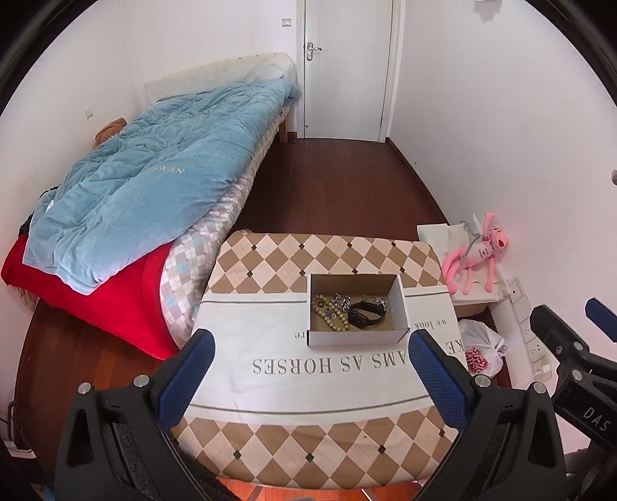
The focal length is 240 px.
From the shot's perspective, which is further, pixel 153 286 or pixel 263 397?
pixel 153 286

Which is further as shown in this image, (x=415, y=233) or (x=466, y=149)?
(x=415, y=233)

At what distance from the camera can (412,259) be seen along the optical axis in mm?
571

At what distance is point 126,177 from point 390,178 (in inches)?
69.23

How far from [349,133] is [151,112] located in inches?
75.68

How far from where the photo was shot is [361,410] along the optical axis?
344 mm

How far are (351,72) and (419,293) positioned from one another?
2.192 metres

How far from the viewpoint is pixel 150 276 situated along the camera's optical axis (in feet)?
1.497

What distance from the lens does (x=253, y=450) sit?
0.956 ft

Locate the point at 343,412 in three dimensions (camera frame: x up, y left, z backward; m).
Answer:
(-0.257, -0.057, -0.342)

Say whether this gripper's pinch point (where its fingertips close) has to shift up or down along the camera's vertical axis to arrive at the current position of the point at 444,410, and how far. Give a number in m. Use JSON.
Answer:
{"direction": "down", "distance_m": 0.024}

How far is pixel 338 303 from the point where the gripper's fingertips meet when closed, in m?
0.360

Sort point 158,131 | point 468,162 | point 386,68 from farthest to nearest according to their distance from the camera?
point 386,68
point 158,131
point 468,162

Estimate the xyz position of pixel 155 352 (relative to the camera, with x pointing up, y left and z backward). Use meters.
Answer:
(-0.280, 0.480, -0.582)

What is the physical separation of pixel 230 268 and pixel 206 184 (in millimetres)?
252

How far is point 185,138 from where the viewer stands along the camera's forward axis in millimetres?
918

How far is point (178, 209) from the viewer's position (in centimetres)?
51.7

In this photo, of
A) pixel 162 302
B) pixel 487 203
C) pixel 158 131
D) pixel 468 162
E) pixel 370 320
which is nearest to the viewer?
pixel 370 320

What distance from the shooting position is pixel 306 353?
417 mm

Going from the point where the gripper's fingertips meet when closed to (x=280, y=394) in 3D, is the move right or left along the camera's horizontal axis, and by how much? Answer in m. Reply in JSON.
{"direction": "left", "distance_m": 0.051}

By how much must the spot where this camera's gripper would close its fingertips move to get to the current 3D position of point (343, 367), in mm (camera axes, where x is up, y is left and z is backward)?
(-157, -62, -269)

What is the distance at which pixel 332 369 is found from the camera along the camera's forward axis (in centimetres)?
39.6

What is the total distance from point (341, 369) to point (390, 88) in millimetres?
2450

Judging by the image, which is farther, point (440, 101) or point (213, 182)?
point (440, 101)

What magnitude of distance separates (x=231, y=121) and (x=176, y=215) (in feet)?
1.863

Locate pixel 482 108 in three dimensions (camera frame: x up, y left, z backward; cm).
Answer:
(75.0, -84.7, -73.9)

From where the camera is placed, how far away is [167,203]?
19.57 inches
